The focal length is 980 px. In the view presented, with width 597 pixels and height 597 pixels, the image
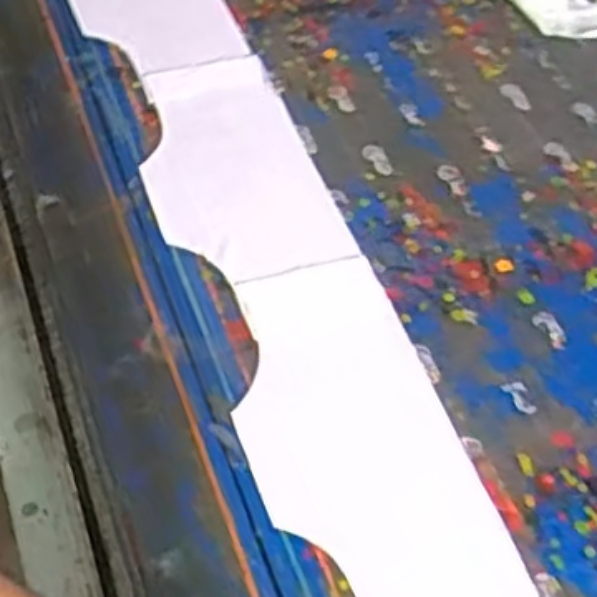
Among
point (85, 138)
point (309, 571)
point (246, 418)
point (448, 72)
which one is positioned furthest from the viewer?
point (448, 72)

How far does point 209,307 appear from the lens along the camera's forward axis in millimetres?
702

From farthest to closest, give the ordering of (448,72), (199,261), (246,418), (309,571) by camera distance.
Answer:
(448,72) → (199,261) → (246,418) → (309,571)

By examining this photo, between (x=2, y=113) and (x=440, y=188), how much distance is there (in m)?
0.393

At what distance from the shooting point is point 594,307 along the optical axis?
751 millimetres

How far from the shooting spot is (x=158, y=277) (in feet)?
2.342

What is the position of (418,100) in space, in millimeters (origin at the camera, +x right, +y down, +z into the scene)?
(107, -177, 877)

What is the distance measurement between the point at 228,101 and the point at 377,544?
1.344ft

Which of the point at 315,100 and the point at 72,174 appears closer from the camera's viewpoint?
the point at 72,174

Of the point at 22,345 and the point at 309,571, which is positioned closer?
the point at 309,571

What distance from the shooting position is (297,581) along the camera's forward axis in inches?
23.15

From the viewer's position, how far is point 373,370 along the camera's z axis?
2.259ft

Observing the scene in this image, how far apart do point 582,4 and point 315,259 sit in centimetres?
44.7

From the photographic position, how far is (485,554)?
0.619 meters

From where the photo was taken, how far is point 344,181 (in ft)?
2.603

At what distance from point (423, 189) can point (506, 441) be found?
0.229 metres

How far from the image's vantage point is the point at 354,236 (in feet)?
2.495

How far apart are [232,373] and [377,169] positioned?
0.236 m

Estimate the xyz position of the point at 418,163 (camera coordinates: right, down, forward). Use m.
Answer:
(0.100, -0.113, 0.824)

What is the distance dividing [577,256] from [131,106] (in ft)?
1.265

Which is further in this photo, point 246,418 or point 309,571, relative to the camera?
point 246,418

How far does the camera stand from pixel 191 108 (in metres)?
0.832

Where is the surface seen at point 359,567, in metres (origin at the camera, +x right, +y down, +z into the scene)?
(0.036, 0.162, 0.599)
